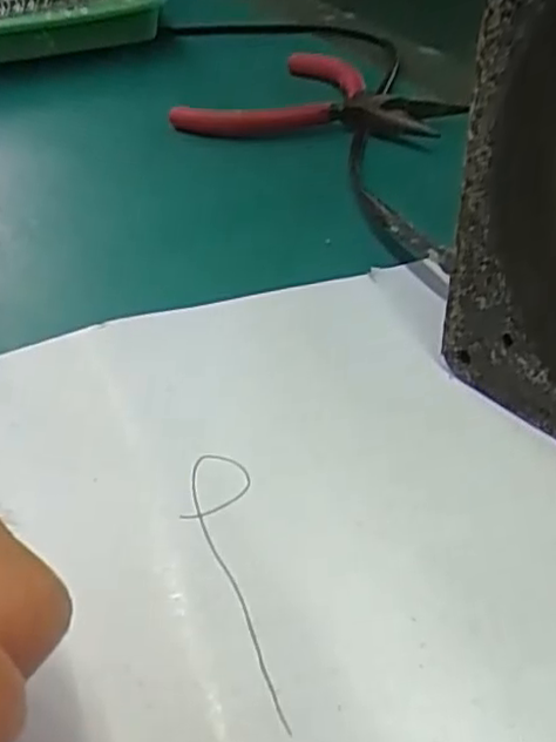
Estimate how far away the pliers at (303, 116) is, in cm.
34.1
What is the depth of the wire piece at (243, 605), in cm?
15.9
